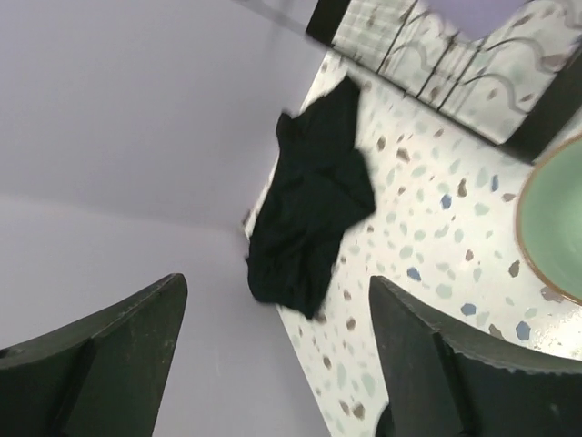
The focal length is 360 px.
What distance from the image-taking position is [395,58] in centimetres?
47.9

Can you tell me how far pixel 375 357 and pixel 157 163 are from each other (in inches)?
19.65

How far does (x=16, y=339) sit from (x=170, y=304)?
0.447m

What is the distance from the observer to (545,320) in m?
0.292

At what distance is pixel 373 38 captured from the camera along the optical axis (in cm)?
52.2

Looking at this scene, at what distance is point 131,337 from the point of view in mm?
96

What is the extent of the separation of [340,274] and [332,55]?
37.3 cm

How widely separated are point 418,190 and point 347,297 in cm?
17.6

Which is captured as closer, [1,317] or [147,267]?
[1,317]

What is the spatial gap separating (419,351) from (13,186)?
0.718 m

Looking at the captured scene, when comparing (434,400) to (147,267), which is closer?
(434,400)

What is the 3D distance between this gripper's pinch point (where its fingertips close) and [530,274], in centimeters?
26.5

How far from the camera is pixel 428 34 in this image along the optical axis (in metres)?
0.436

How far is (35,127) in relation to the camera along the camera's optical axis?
0.547 m

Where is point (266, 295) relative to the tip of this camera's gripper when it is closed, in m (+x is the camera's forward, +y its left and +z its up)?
(0.473, 0.044, -0.105)

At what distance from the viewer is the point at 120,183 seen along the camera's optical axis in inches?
25.67

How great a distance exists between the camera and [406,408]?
0.101m

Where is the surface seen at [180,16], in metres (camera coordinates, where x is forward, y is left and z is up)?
(0.529, 0.175, 0.308)

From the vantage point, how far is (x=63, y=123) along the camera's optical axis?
557mm

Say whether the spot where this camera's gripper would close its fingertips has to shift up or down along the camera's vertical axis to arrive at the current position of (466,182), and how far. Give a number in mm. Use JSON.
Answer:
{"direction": "up", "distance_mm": 65}

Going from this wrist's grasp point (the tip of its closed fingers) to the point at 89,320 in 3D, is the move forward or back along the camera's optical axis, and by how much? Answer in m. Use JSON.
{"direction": "back", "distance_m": 0.056}

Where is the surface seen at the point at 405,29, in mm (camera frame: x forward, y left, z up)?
(469, -145, 256)

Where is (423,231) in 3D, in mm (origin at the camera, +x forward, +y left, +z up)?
(404, -144, -12)

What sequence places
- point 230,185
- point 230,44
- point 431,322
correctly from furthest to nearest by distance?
point 230,185
point 230,44
point 431,322

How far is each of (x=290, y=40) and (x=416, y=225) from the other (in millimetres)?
401

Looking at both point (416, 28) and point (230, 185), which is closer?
point (416, 28)

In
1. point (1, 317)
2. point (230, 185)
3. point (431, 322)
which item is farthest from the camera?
point (230, 185)
